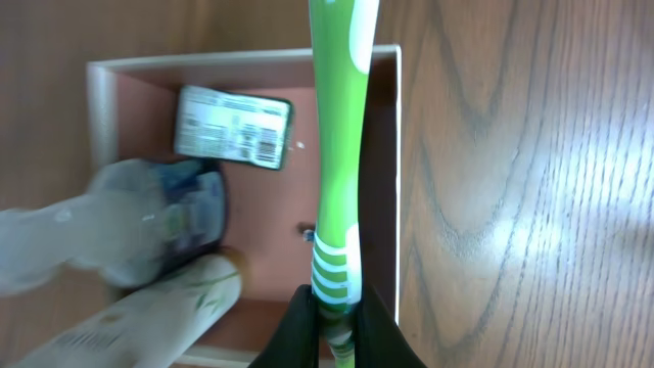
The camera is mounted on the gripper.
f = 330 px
**Question:** If I'm looking through this camera, how far away is the green packet, in inches?
**Answer:** about 10.2 inches

**Question:** What would a ruler say the green packet is, lengthwise, in inches?
**Answer:** about 3.5 inches

**Question:** How wide does the green packet measure, in inches?
**Answer:** about 2.0 inches

